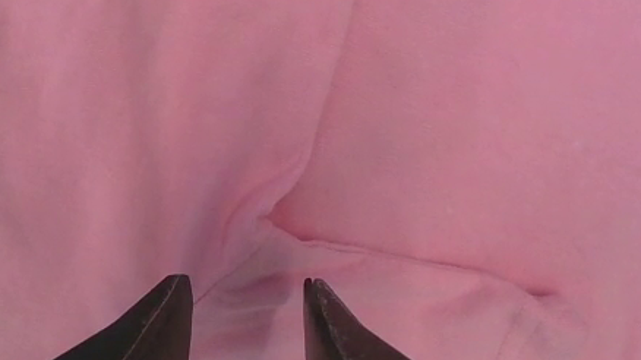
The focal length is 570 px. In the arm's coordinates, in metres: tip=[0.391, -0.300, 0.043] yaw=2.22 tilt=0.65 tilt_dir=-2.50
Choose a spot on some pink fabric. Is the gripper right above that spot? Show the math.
Pink fabric: pixel (419, 72)
Where the gripper would land: (248, 255)
Error right in the picture ≈ 0.050 m
Error up in the picture ≈ 0.055 m
Picture right, in the arm's axes = (cos(yaw), sin(yaw)) = (cos(2.22), sin(2.22)) = (-0.605, 0.797)
Picture up, in the arm's axes = (-sin(yaw), cos(yaw)) = (-0.797, -0.605)
Move = error right · picture right + error up · picture up = 0.050 · (-0.605, 0.797) + 0.055 · (-0.797, -0.605) = (-0.074, 0.007) m
Target = tip + move = (0.391, -0.300) + (-0.074, 0.007) = (0.317, -0.293) m
Length of the move = √((-0.074)² + 0.007²) = 0.074 m
Lined up (within 0.02 m)? 0.074 ≥ 0.02, so no
